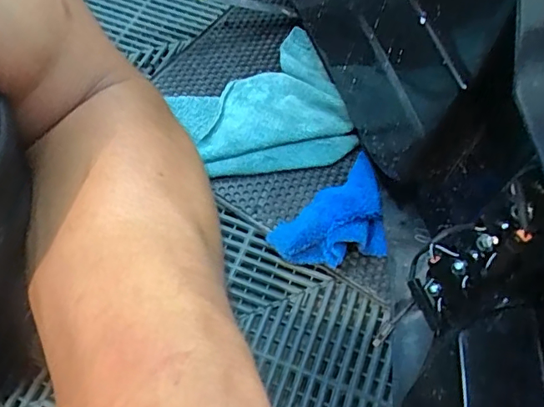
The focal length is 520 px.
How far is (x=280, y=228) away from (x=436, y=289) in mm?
206

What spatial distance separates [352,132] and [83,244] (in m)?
0.468

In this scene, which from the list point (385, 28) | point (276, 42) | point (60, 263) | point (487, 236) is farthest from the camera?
point (276, 42)

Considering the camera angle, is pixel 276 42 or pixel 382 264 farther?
pixel 276 42

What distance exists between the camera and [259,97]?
0.622m

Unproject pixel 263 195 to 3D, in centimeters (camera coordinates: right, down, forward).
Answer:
(-1.0, -0.9, 59.3)

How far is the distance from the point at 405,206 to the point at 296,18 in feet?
1.018

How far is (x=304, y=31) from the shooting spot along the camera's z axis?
0.692 metres

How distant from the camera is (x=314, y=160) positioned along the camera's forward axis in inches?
23.86

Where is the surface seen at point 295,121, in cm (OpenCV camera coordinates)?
(2.8, -9.8, 61.2)

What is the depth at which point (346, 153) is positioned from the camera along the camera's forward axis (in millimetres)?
608

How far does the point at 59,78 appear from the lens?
0.691 ft

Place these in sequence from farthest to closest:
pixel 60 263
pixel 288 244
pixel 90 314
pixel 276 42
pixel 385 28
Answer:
1. pixel 276 42
2. pixel 288 244
3. pixel 385 28
4. pixel 60 263
5. pixel 90 314

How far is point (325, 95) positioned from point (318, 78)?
1.18 inches

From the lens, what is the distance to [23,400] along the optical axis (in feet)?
1.572

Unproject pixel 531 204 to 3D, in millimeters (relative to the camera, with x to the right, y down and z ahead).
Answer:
(134, 1, 266)

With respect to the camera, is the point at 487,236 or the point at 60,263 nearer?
the point at 60,263

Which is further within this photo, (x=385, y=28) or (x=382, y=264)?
(x=382, y=264)

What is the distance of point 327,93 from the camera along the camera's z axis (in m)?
0.623

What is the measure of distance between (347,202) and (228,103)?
8.25 inches

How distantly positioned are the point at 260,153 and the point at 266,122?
3.8 centimetres

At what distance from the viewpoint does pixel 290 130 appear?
0.598m

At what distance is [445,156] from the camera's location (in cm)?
47.7
